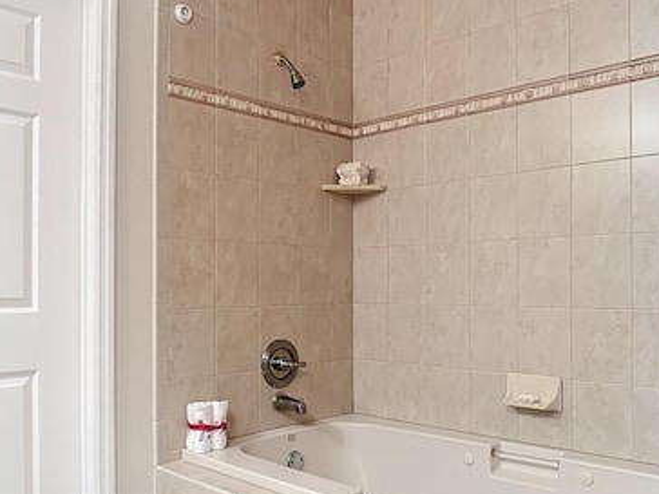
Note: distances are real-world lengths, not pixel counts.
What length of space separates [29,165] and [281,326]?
1.08 m

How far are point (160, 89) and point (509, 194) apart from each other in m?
1.30

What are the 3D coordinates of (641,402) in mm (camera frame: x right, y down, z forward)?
(1008, 504, 2053)

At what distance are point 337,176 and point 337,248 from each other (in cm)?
32

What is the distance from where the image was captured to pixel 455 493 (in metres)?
2.37

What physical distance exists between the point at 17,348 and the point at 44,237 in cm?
35

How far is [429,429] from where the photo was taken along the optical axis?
256 centimetres

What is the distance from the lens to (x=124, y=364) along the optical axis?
6.89 ft

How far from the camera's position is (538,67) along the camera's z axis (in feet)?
7.80

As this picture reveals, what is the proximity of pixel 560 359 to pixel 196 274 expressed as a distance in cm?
132

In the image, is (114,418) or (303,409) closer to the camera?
(114,418)

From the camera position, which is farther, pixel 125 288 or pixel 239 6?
pixel 239 6

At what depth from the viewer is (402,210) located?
2784 mm

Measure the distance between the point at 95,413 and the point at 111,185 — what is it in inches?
28.5

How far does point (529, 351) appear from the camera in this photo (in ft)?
7.65

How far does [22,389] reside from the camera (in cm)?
197

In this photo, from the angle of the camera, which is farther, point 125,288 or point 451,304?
point 451,304

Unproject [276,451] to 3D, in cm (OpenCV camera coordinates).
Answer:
(-20, 78, 242)

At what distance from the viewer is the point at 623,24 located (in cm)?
218

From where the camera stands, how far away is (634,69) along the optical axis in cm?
214

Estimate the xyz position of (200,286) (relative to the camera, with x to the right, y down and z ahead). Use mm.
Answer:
(-463, 146, 2321)
